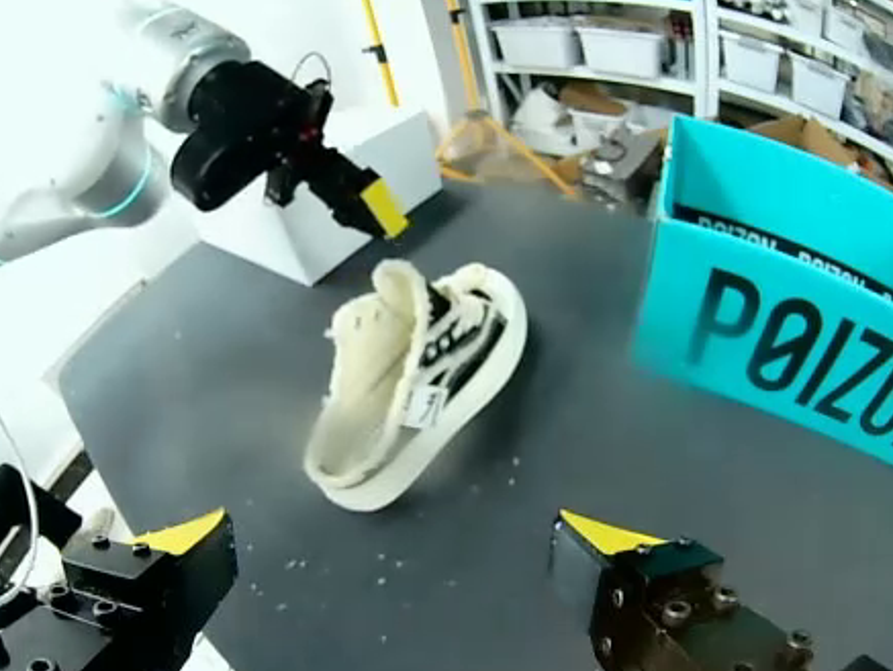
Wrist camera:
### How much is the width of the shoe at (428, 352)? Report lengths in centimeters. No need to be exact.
14 centimeters

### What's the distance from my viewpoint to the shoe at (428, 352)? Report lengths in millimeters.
320 millimeters

